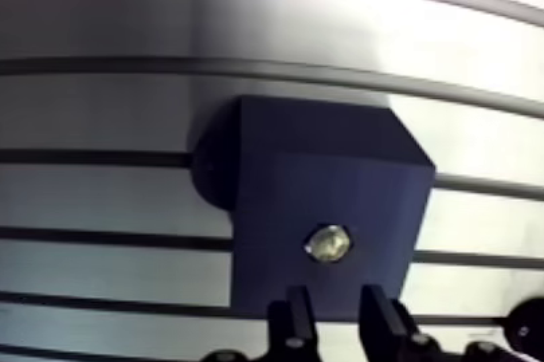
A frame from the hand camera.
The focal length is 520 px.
distance from camera to the bolt at pixel (x=327, y=246) in centimeters? No need to be exact. Answer: 20 centimeters
Tell me if the bolt at pixel (x=327, y=246) would slide into a 3 centimeters opening without touching the sides. Answer: Yes
